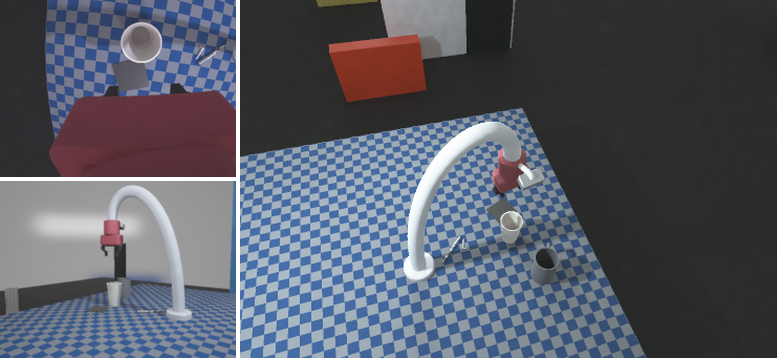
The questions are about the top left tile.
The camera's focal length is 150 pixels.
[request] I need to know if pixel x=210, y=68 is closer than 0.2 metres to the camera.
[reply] nope
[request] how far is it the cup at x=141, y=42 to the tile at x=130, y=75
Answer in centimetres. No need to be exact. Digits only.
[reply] 8
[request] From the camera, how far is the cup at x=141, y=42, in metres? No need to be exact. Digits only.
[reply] 0.33
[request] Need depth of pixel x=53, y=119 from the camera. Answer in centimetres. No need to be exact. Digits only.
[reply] 48
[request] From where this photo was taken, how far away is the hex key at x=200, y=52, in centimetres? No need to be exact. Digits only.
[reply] 32
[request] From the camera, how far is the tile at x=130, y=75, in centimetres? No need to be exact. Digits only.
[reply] 37
